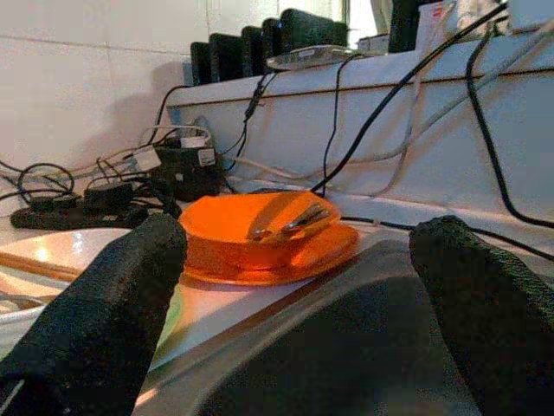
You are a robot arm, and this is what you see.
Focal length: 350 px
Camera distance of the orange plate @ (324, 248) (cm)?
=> 41.9
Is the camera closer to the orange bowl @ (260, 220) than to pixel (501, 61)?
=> No
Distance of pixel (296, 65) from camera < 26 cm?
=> No
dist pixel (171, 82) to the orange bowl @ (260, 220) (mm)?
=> 587
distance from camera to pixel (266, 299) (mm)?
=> 337
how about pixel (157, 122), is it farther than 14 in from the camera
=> Yes
